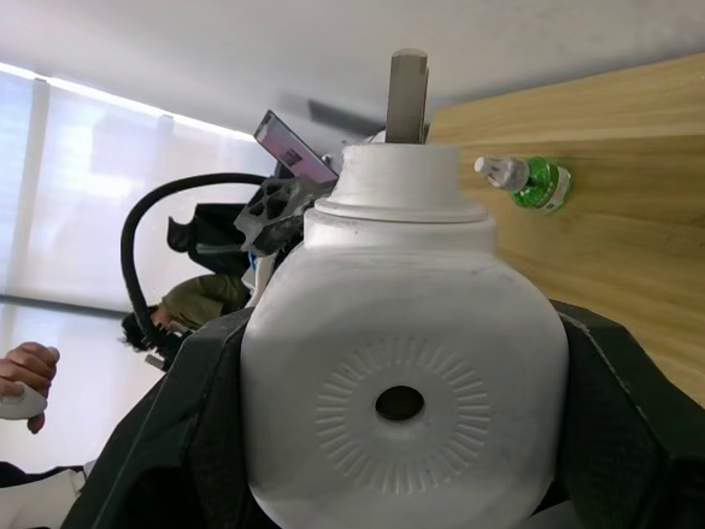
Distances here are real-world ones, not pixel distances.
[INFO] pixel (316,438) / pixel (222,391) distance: 0.7 inches
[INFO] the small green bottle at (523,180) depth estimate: 15.3 inches
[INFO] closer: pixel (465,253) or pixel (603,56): pixel (465,253)
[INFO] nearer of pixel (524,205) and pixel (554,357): pixel (554,357)
